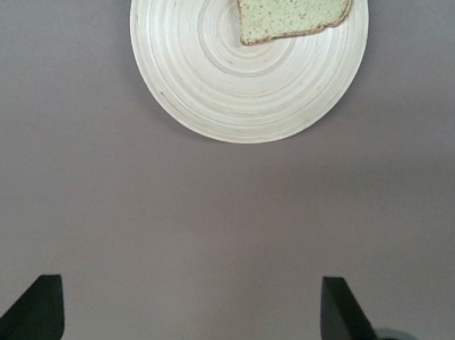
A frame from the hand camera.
Question: Tell me how the hand must move, in its own frame, to be at the plate at 234,93.
Answer: Right by 3.0 centimeters, up by 8.4 centimeters, forward by 44.1 centimeters

